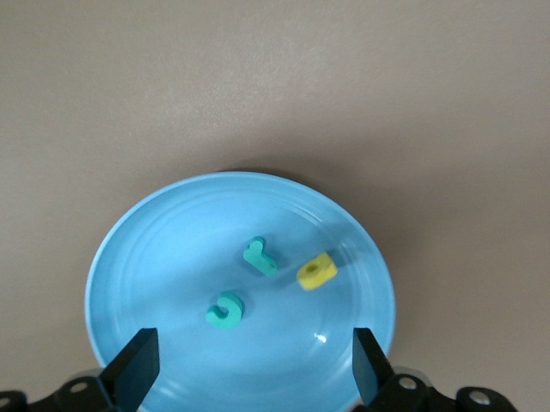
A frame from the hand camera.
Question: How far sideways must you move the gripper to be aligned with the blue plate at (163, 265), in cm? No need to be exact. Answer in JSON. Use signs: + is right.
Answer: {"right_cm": -7}

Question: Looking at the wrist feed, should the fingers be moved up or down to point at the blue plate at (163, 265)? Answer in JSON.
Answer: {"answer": "up"}

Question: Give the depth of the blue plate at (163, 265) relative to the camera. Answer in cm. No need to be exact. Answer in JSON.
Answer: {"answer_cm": 22}

